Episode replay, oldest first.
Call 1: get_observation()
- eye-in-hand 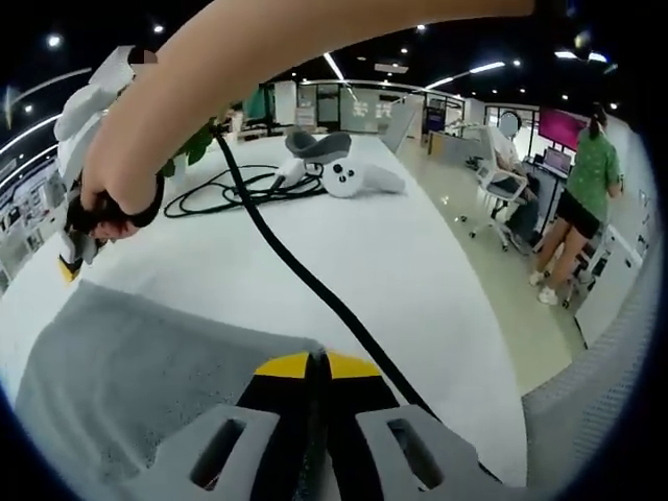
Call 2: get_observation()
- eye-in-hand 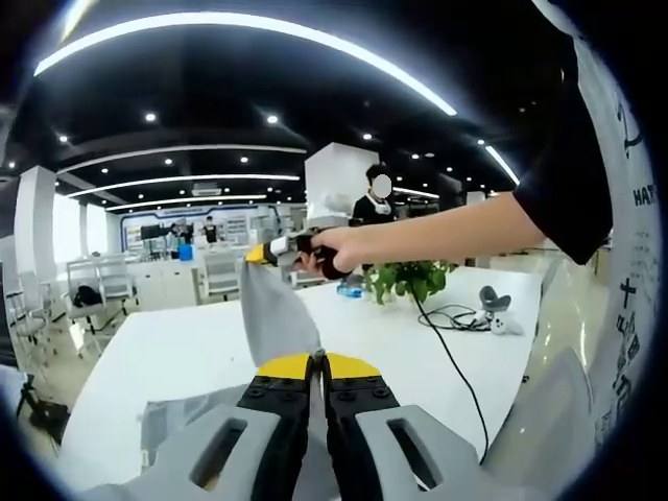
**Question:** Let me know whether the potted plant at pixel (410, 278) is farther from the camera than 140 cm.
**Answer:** No

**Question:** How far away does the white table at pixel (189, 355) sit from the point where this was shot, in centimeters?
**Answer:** 53.5 cm

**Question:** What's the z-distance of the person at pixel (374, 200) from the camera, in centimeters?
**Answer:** 186.7 cm

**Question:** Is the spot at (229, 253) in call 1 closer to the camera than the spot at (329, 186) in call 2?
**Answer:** Yes

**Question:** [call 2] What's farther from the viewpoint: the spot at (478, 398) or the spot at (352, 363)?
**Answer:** The spot at (478, 398)

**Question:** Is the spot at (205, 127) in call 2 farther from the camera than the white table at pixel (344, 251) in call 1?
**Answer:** Yes

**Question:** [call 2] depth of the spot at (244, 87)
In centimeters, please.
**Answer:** 210.3 cm

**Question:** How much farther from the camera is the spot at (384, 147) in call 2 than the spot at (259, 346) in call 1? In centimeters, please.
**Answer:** 400.6 cm

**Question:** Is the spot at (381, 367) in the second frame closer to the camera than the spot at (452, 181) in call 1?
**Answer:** Yes

